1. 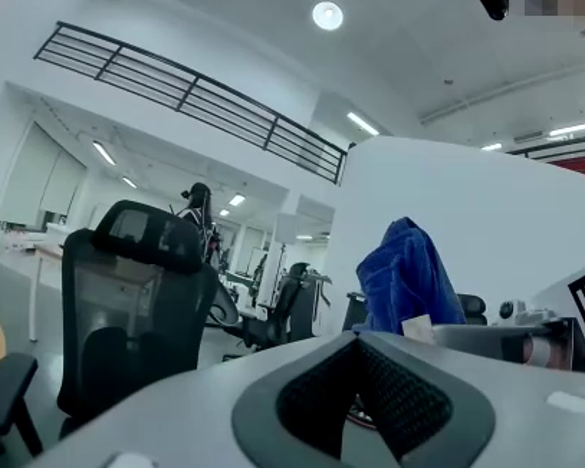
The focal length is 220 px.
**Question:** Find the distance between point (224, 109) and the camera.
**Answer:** roughly 3.31 m

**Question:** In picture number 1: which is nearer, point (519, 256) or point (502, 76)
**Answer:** point (519, 256)

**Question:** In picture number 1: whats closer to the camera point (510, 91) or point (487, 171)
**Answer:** point (487, 171)

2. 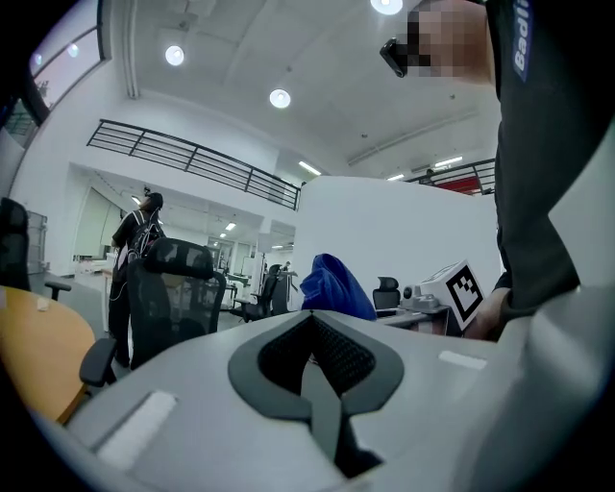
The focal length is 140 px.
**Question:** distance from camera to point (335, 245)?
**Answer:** roughly 2.94 m

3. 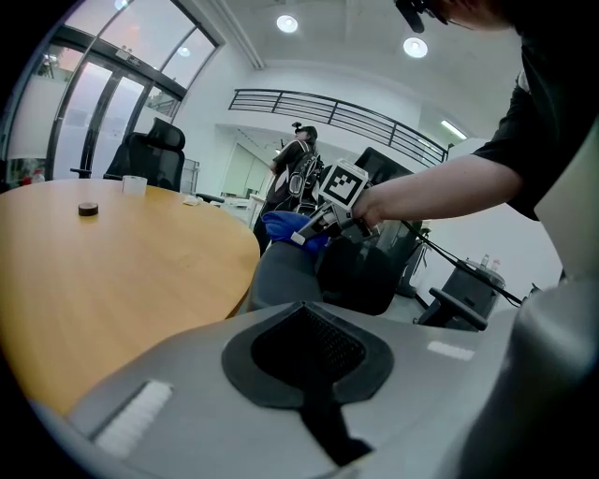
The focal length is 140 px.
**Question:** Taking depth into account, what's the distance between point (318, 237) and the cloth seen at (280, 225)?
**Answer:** roughly 0.09 m

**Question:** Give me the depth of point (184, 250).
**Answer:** roughly 0.23 m

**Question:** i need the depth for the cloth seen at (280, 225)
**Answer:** roughly 0.30 m

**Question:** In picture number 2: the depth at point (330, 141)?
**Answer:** roughly 4.81 m

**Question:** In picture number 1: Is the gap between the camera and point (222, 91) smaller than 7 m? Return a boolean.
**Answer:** true

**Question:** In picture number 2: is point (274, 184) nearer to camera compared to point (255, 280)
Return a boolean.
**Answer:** false

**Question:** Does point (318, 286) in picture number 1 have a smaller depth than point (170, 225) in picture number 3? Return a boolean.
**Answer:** false

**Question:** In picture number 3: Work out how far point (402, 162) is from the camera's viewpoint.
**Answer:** roughly 2.59 m

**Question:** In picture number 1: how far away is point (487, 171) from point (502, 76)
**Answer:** roughly 3.84 m

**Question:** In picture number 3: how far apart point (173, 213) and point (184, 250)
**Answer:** roughly 0.25 m

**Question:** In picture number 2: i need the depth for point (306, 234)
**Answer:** roughly 3.82 m

